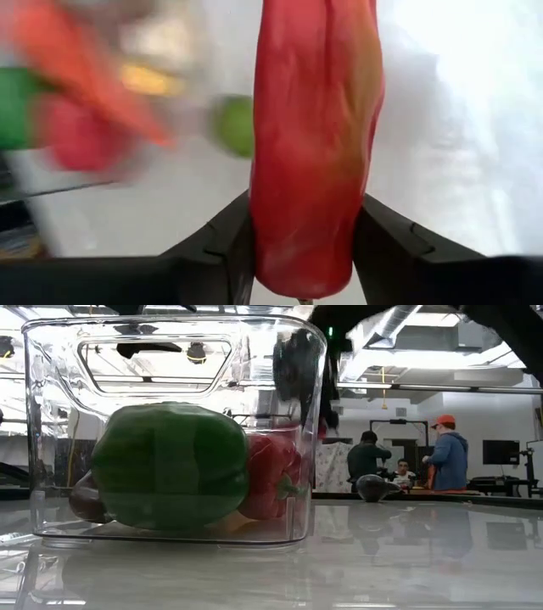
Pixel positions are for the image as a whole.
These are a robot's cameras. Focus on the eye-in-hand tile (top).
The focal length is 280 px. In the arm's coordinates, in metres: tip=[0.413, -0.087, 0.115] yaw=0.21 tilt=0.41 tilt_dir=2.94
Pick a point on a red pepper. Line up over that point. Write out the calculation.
Red pepper: at (310, 246)
Spot straight below the gripper: (300, 201)
Offset right in the image ≈ 0.012 m
Offset up in the image ≈ -0.003 m
Image right, in the arm's axes = (cos(yaw), sin(yaw)) = (cos(0.21), sin(0.21)) = (0.978, 0.208)
Image up, in the arm's axes = (-sin(yaw), cos(yaw)) = (-0.208, 0.978)
Move = offset right × image right + offset up × image up = 0.012 × (0.978, 0.208) + (-0.003) × (-0.208, 0.978) = (0.012, 0.000) m
Goal = tip + move = (0.413, -0.087) + (0.012, 0.000) = (0.425, -0.087) m
Length of the move = √(0.012² + 0.000²) = 0.012 m
Already lined up (within 0.02 m)? 0.012 < 0.02, so yes
